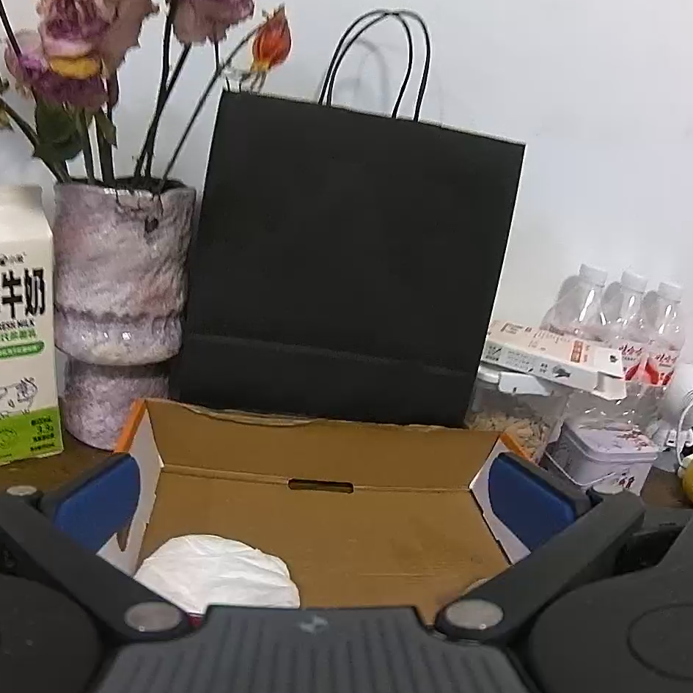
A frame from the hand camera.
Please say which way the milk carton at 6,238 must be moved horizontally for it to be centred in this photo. right
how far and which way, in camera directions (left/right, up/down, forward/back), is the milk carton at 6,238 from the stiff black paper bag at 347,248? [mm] left 260, up 5 and back 65
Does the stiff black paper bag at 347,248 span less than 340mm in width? yep
